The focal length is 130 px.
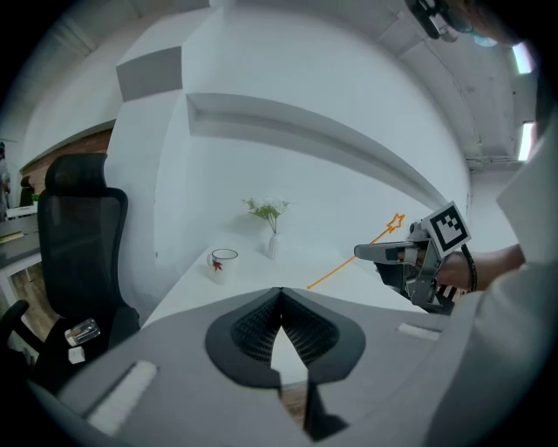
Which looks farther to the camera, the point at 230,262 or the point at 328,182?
the point at 328,182

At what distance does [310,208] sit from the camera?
711 mm

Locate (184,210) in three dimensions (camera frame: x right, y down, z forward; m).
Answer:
(-0.487, -0.061, 0.593)

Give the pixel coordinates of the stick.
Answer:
[341,266]

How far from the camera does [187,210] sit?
0.60 m

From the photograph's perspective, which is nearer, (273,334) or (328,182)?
(273,334)

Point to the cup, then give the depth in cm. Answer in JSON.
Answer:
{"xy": [222, 259], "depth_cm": 33.4}

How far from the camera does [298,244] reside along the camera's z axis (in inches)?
28.68

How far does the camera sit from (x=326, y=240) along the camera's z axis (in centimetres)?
75.9

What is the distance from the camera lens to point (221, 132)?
56.9cm

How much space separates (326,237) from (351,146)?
0.60m

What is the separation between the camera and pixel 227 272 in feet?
1.15

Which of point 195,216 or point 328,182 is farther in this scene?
point 328,182

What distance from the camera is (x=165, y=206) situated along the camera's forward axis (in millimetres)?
465

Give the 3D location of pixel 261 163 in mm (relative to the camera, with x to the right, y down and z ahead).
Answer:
(-86, -300, 631)

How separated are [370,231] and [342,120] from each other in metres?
0.72

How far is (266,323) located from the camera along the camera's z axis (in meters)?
0.08

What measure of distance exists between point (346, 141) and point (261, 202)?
0.64m

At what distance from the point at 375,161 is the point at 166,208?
49.22 inches
